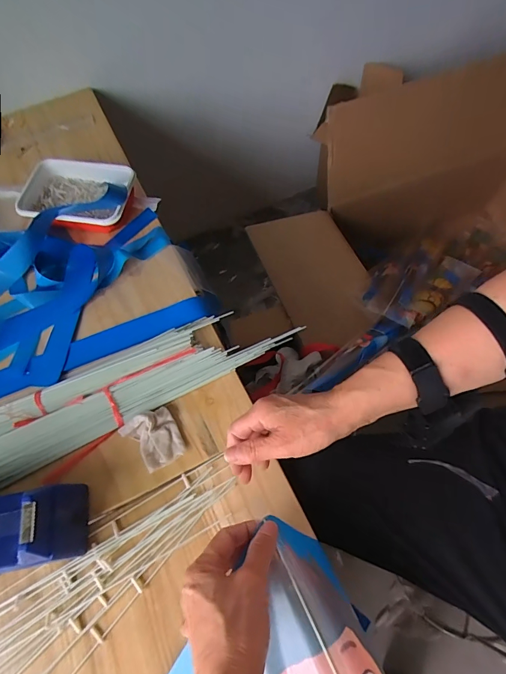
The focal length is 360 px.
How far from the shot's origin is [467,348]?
0.970ft

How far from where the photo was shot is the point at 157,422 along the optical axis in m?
0.426

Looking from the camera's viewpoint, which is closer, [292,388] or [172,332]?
[172,332]

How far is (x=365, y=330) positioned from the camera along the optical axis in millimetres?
701

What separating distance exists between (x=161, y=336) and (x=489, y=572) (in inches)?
17.02

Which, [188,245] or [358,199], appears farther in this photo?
[188,245]

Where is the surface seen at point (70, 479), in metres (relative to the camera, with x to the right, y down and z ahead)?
(-0.209, 0.163, 0.417)

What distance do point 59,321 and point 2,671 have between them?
0.377 meters

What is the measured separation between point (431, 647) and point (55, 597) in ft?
2.525

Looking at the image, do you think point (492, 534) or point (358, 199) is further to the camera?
point (358, 199)

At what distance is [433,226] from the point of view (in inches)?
43.97

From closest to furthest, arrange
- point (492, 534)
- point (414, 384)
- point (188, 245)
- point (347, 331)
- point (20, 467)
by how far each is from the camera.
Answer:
point (414, 384)
point (492, 534)
point (20, 467)
point (347, 331)
point (188, 245)

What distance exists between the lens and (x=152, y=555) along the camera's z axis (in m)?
0.379

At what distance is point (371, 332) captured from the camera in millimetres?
693

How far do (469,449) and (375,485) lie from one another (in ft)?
0.354

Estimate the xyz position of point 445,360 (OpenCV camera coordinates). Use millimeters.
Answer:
(159, 20, 301)

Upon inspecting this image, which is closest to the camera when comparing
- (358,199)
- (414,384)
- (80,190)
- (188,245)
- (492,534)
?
(414,384)

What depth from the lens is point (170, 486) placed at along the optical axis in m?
0.412

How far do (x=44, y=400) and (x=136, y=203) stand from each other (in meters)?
0.338

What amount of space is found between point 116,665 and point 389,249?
1.143m

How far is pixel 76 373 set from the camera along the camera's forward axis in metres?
0.461

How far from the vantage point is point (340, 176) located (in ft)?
2.879

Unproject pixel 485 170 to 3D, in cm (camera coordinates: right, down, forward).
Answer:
(63.2, -45.3, 99.1)
